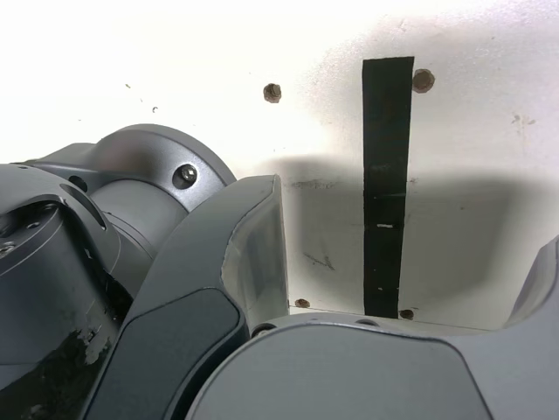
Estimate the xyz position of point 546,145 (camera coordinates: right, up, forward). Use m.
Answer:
(0.110, 0.026, 0.138)

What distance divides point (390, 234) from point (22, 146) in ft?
0.766

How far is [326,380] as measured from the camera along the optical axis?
0.172 ft

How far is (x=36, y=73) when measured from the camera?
0.609ft

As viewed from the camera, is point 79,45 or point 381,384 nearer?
point 381,384

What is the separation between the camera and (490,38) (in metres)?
0.125

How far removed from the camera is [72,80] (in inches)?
7.14

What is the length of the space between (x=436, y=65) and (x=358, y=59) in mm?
30

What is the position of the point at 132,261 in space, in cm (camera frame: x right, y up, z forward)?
(-5.9, -2.1, 13.9)

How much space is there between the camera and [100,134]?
195 millimetres

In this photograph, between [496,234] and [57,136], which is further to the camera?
[57,136]

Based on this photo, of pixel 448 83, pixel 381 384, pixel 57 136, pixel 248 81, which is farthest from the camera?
pixel 57 136

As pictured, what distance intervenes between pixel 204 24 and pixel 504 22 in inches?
4.63

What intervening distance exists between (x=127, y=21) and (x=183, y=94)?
0.040 metres

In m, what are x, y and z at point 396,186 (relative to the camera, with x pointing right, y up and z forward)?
(0.058, 0.011, 0.165)

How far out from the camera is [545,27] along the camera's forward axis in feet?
0.391

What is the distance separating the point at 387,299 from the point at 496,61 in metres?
0.134

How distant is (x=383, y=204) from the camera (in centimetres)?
17.1

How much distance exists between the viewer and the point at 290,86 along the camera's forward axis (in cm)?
15.3

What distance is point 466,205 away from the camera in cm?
16.0

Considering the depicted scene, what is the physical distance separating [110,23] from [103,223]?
0.100 metres

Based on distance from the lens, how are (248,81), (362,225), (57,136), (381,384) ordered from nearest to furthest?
1. (381,384)
2. (248,81)
3. (362,225)
4. (57,136)
